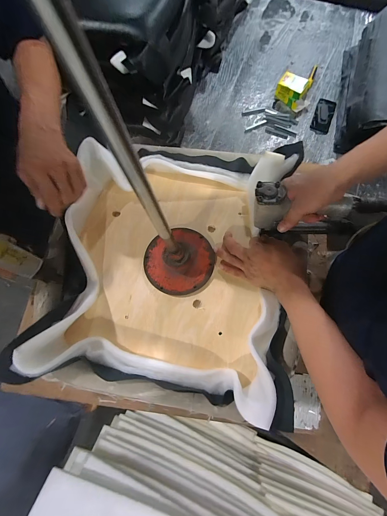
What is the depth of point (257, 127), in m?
1.05
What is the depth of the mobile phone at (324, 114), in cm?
105.3
